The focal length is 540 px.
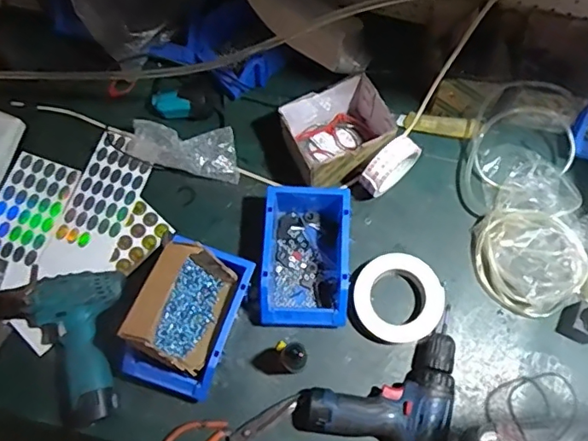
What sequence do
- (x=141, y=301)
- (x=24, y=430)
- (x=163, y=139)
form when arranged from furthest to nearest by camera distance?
1. (x=24, y=430)
2. (x=163, y=139)
3. (x=141, y=301)

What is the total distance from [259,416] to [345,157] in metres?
0.37

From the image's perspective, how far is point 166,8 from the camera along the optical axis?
0.83 m

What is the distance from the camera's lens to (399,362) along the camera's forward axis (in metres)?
0.73

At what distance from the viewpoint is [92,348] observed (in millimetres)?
706

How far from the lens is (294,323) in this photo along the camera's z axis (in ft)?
2.37

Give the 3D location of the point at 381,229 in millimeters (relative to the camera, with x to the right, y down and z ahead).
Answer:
(130, 14, 792)

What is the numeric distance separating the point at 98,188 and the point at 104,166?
0.119 feet

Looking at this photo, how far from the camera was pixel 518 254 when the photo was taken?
743mm

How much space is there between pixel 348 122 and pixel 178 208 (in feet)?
0.97

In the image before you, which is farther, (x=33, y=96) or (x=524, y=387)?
(x=33, y=96)

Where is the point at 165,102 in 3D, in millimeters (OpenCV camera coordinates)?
(-196, -180, 835)

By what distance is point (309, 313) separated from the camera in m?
0.73

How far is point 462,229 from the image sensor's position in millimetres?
789

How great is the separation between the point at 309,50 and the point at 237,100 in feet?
0.52

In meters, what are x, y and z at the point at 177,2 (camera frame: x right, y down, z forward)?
(-0.176, -0.334, 0.833)

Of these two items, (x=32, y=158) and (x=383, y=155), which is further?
(x=32, y=158)

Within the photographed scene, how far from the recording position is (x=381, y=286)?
0.76 metres

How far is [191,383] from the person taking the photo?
2.237ft

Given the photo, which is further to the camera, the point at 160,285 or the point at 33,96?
the point at 33,96

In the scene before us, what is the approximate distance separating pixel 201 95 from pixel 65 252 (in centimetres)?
30.5

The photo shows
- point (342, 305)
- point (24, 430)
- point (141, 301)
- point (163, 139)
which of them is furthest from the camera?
point (24, 430)

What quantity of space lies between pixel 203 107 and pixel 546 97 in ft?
1.66
